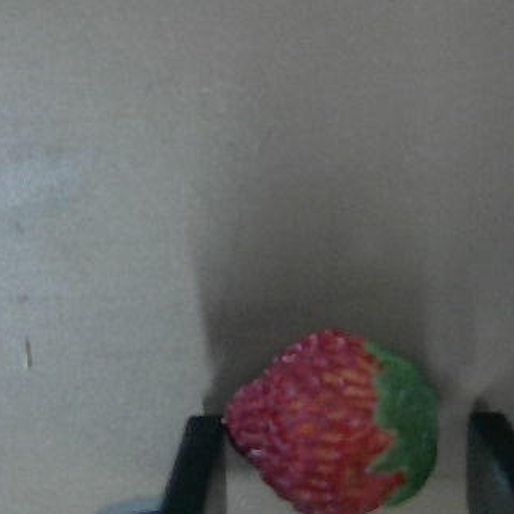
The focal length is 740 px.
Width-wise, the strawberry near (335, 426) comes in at 0.031 metres.
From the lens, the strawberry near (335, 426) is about 0.121 metres away.
